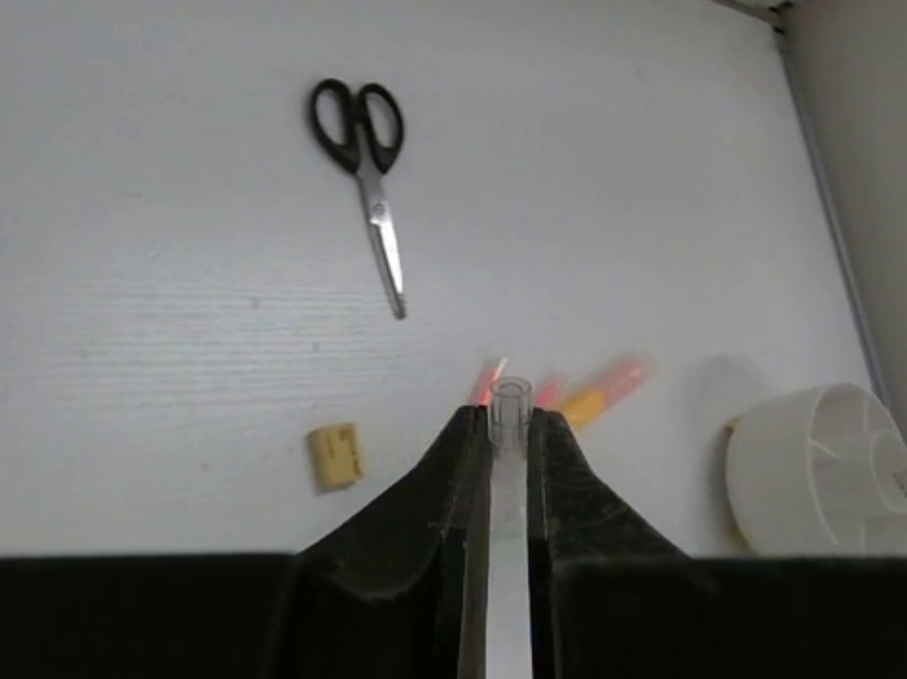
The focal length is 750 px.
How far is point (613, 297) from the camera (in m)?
0.587
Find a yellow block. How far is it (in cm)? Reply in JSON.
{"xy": [333, 454], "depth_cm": 40.5}
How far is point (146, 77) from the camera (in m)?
0.406
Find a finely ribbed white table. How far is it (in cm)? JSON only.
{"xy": [157, 312], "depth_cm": 37.8}
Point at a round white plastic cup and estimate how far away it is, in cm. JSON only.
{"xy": [827, 469], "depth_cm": 56.2}
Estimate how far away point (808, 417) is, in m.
0.543
